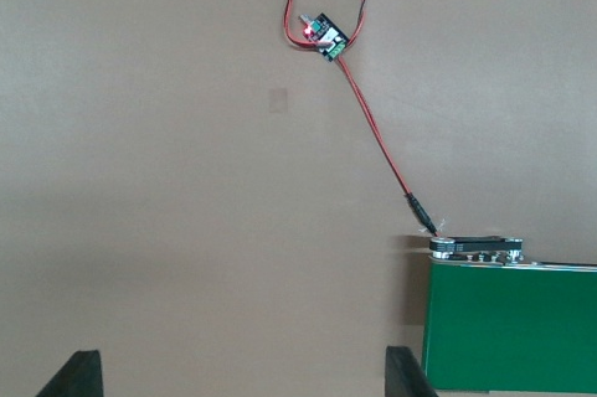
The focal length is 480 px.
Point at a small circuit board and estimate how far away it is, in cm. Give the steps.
Location: (320, 30)
Opposite edges: (304, 15), (341, 53)
Apparent size = sqrt((341 - 304)^2 + (53 - 15)^2) = 53 px
Actual size ≈ 6.5 cm
Depth = focal length * actual size / apparent size = 480 * 6.5 / 53 = 58.9 cm
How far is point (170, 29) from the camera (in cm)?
57.7
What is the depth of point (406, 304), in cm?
62.1
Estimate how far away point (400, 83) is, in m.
0.594
